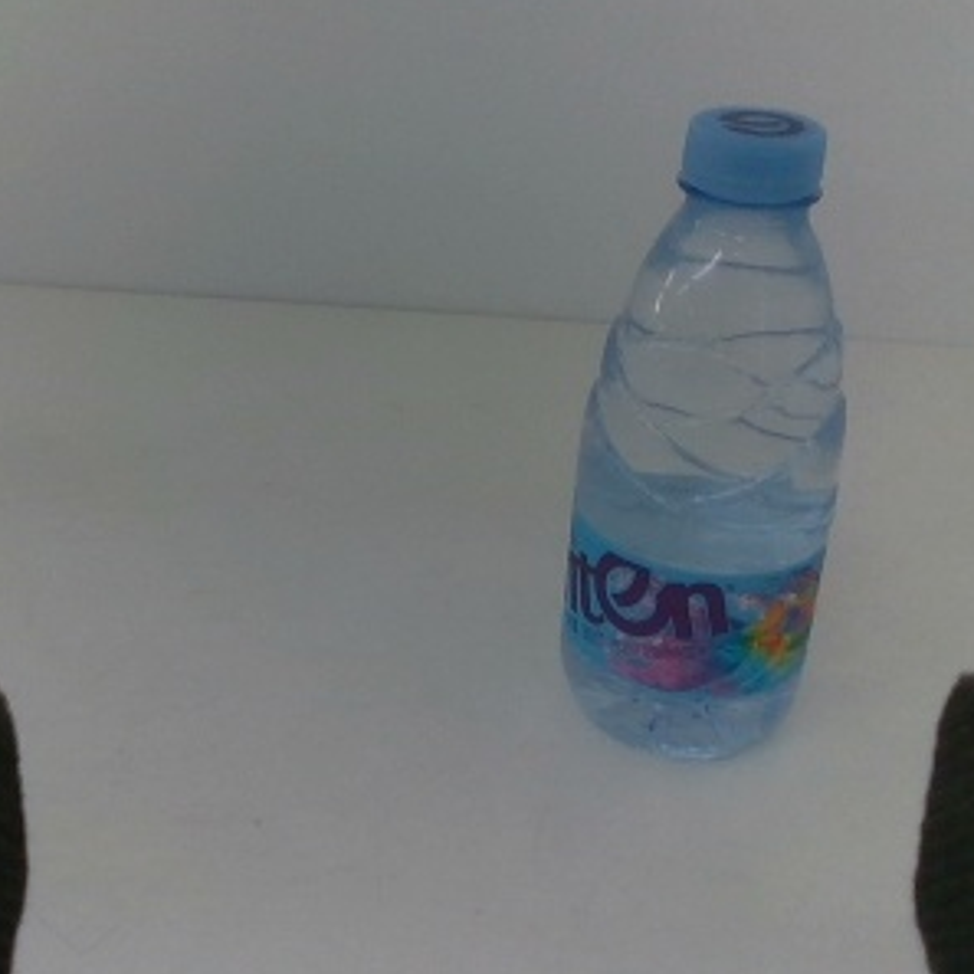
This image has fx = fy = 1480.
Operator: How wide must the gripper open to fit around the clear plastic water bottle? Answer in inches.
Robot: About 2.4 inches.
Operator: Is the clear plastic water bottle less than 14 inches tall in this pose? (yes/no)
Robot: Yes.
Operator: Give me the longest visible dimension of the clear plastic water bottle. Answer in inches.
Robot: About 6.5 inches.
